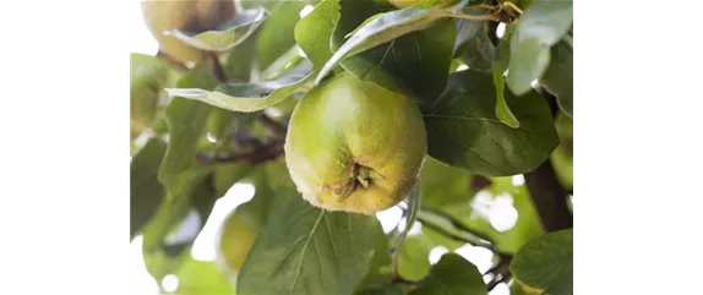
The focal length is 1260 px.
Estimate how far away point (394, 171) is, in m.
0.671
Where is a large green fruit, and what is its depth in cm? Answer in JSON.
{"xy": [355, 146], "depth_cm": 66.3}
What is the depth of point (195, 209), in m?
0.913
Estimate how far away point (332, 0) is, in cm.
69.5
